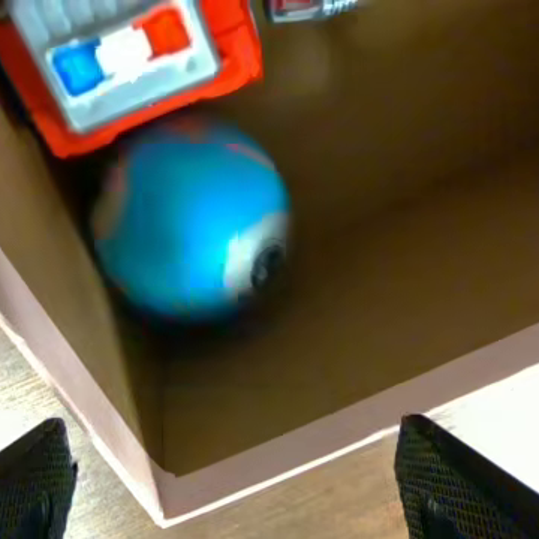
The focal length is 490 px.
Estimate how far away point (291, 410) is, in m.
0.125
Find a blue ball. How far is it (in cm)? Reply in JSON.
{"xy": [189, 216], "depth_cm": 13.1}
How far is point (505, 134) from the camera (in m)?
0.190
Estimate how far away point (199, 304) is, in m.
0.144
